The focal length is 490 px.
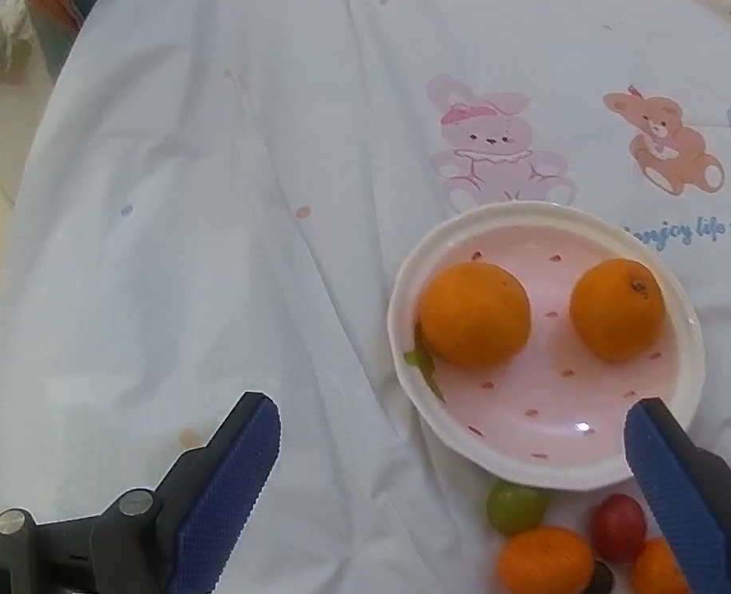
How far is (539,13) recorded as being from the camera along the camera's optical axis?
48.6 cm

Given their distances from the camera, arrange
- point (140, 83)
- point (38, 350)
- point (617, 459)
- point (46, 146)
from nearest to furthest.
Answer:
point (617, 459) → point (38, 350) → point (46, 146) → point (140, 83)

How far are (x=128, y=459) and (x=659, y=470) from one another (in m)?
0.244

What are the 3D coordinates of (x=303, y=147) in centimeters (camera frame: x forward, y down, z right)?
(36.8, -11.4, -5.1)

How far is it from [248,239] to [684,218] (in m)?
0.332

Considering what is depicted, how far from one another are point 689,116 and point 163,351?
0.505 meters

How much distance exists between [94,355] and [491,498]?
0.238m

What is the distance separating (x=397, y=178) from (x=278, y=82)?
0.153 m

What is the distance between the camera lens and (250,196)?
335 millimetres

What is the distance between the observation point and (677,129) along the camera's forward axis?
38.5 cm

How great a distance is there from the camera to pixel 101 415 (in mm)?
244

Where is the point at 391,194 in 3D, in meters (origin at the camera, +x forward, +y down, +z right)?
(0.350, -0.074, 0.018)

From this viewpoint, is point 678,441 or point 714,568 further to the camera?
point 678,441

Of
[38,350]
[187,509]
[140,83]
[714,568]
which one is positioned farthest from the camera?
[140,83]

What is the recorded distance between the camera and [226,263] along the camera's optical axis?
0.994 feet

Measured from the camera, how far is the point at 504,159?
1.227 feet

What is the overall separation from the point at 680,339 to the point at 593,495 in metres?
0.119

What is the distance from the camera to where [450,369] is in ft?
0.927

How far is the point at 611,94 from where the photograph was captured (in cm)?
40.9

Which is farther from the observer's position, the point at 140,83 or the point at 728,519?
the point at 140,83

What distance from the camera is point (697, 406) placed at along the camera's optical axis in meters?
0.235

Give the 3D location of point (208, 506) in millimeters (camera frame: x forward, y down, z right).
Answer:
(81, 38, -30)

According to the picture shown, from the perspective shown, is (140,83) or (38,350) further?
(140,83)
